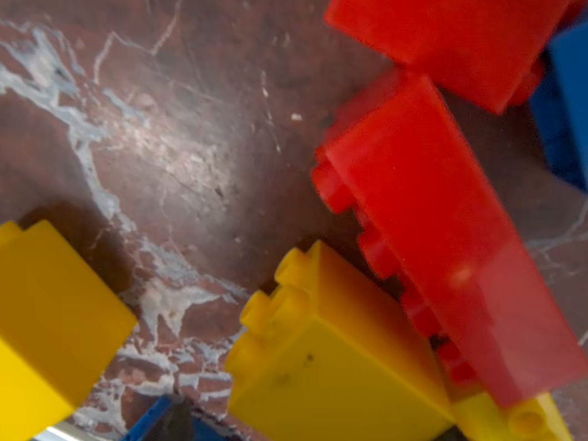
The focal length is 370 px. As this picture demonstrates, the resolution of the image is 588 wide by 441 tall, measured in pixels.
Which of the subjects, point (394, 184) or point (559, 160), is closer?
point (394, 184)

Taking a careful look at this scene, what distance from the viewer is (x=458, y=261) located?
0.067 m

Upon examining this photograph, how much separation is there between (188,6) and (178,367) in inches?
3.90

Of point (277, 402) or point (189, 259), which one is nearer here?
point (277, 402)

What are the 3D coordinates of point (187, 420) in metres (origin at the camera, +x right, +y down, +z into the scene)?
(-0.026, 0.045, 0.093)

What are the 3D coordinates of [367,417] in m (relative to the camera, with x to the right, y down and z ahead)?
(0.016, 0.039, 0.082)

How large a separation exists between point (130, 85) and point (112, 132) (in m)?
0.013

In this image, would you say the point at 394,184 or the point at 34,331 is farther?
the point at 34,331

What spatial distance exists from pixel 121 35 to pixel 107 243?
0.053 metres

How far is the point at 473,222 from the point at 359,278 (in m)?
0.038

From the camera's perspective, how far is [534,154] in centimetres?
8.9

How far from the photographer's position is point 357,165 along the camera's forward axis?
0.062m

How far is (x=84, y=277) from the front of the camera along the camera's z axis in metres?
0.108

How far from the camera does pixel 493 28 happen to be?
0.066 metres

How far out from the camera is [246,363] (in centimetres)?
8.6

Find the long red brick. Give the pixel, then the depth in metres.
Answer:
[443, 240], 0.065 metres

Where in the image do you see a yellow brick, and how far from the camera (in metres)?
(332, 377), 0.079 metres

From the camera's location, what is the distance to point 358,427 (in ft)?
0.273

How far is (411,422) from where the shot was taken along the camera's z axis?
3.20 inches
